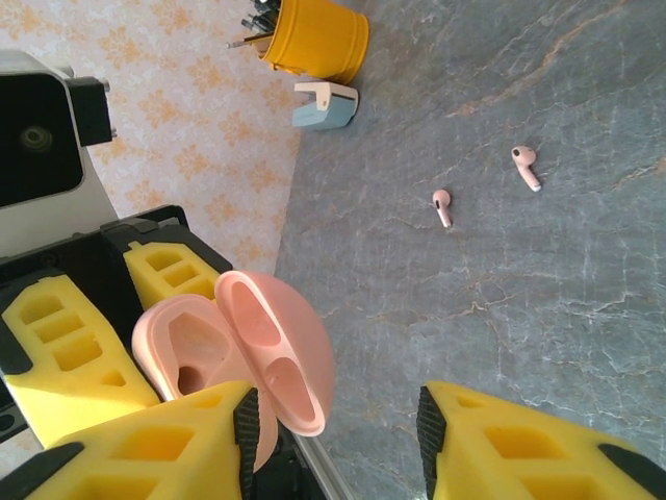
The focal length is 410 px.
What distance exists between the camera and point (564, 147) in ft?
0.845

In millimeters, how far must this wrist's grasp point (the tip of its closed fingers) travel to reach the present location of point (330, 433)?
426

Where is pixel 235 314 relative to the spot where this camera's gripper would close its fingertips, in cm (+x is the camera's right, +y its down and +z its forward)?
(-2.7, -1.7, 1.5)

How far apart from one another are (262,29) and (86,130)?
447mm

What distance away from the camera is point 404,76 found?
0.426m

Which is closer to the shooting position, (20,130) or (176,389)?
(176,389)

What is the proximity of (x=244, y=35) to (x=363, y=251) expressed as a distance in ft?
1.480

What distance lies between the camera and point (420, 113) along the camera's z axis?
1.291 feet

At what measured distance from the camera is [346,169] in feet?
1.699

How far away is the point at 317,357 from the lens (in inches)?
4.06

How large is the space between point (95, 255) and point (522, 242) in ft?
0.824

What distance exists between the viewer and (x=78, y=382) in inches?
3.83

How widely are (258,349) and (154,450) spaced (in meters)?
0.038

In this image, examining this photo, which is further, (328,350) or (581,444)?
(328,350)

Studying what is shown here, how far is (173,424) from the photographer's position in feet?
0.229

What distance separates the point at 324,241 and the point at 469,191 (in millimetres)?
259

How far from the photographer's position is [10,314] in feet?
0.369

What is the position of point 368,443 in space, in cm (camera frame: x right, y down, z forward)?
(3.2, 19.7, 40.6)

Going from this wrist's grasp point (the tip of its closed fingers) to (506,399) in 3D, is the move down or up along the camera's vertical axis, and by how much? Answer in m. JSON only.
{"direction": "down", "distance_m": 0.068}

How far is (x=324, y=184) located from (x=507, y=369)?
0.365 m

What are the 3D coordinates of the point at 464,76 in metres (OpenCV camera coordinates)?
(0.109, -0.145, 0.346)

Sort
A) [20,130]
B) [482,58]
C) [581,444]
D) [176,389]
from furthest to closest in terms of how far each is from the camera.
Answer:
[482,58] > [20,130] > [176,389] > [581,444]

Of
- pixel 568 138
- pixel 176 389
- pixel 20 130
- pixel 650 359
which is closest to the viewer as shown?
pixel 176 389

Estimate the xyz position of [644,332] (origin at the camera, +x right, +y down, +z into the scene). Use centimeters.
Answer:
(15.8, 4.4, 20.7)

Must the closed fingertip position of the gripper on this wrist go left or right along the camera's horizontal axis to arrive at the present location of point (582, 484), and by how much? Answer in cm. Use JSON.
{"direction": "right", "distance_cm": 3.4}

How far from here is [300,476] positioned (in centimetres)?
50.7

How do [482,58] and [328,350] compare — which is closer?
[328,350]
